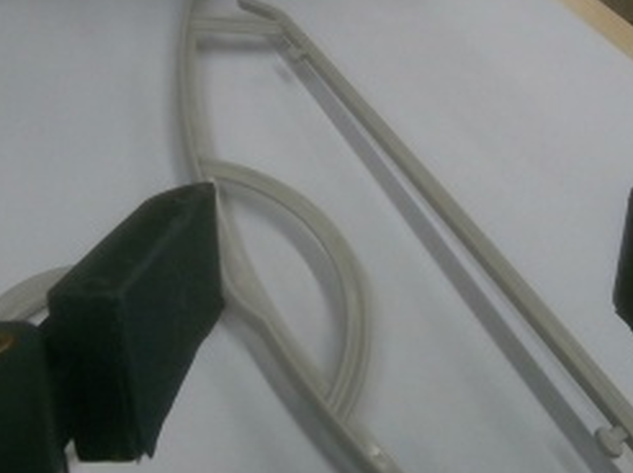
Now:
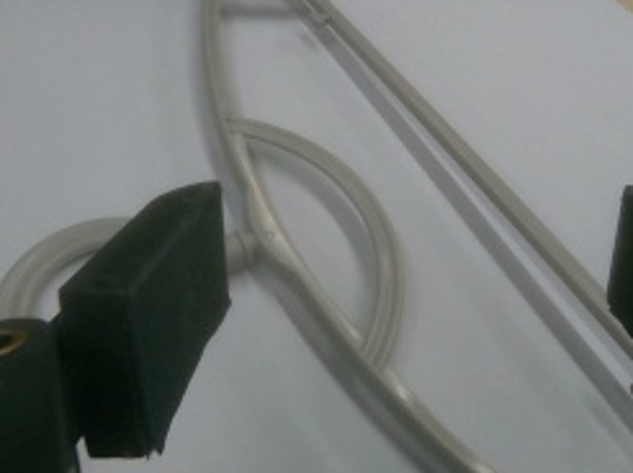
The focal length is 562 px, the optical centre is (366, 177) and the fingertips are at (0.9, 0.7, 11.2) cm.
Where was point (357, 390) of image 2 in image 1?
[323, 442]
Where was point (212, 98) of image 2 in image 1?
[185, 139]
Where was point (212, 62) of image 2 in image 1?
[186, 100]
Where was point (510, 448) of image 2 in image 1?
out of view
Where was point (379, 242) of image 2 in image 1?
[347, 283]
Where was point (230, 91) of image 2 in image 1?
[203, 129]
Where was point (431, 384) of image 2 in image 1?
[396, 433]
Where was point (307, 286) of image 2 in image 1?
[273, 331]
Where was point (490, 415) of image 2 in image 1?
[455, 463]
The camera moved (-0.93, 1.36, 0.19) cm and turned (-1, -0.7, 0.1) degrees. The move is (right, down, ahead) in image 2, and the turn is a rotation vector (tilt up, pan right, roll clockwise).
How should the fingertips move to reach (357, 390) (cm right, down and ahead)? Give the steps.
In image 1: (323, 442)
Lens distortion: small
With the camera's turn undone = (323, 442) rotated by (1, 0.7, -0.1) degrees = (331, 430)
Shift in y = 430 - 390 = 40 px
Pixels from centre = 430 - 177 = 253 px
Depth = (focal length × move down - pixels from centre × move ahead) / shift = (562 × 1.36 - 253 × 0.19) / 40 = (764.32 - 48.07) / 40 = 716.25 / 40 = 17.9 cm
Right of the camera = (x - centre x) × depth / focal length = (357 - 366) × 17.9 / 562 = -0.3 cm
Down from the camera = (y - centre y) × depth / focal length = (390 - 177) × 17.9 / 562 = 6.8 cm
Offset = (right, down, depth) - fingertips = (-0.3, 6.8, 17.9) - (0.9, 0.7, 11.2) = (-1.2, 6.1, 6.7) cm
Between the fingers? no
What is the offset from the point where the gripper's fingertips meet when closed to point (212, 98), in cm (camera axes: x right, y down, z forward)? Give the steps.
In image 1: (185, 139)
Lens distortion: small
With the camera's turn undone = (185, 139) rotated by (1, 0.7, -0.1) degrees = (192, 130)
Shift in y = 130 - 98 = 32 px
Pixels from centre = 130 - 177 = -47 px
Depth = (focal length × move down - pixels from centre × move ahead) / shift = (562 × 1.36 - (-47) × 0.19) / 32 = (764.32 - (-8.93)) / 32 = 773.25 / 32 = 24.2 cm
Right of the camera = (x - centre x) × depth / focal length = (212 - 366) × 24.2 / 562 = -6.6 cm
Down from the camera = (y - centre y) × depth / focal length = (98 - 177) × 24.2 / 562 = -3.4 cm
Offset = (right, down, depth) - fingertips = (-6.6, -3.4, 24.2) - (0.9, 0.7, 11.2) = (-7.5, -4.1, 13.0) cm
Between the fingers? no
